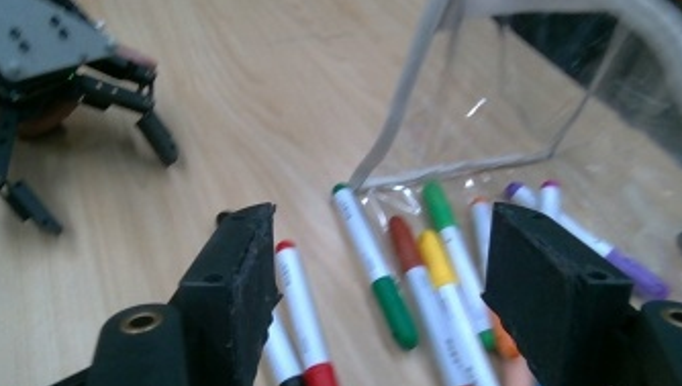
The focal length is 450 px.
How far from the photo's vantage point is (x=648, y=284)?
312mm

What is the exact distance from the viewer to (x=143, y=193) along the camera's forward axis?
1.085ft

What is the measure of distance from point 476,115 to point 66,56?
350 mm

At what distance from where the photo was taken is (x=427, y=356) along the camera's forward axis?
27.2cm

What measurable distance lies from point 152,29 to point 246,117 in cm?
17.8

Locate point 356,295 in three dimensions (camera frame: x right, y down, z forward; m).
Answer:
(0.010, 0.068, 0.294)

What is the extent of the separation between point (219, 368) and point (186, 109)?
0.364 meters

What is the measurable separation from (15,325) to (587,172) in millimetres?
454

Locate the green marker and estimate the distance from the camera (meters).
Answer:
(378, 270), 0.292 meters

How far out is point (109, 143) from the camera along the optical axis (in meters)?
0.360

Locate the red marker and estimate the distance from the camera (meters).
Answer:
[311, 348], 0.253 meters

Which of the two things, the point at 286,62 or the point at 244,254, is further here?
the point at 286,62

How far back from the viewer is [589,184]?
39.8 cm

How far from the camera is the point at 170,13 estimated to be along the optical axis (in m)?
0.506

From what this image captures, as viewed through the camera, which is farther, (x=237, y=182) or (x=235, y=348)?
(x=237, y=182)

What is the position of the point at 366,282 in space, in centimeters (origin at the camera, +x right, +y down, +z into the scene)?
(1.7, 6.1, 30.2)

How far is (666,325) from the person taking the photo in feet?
0.206

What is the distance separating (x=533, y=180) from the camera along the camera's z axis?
393 mm

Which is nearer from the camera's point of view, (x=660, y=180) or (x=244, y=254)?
(x=244, y=254)
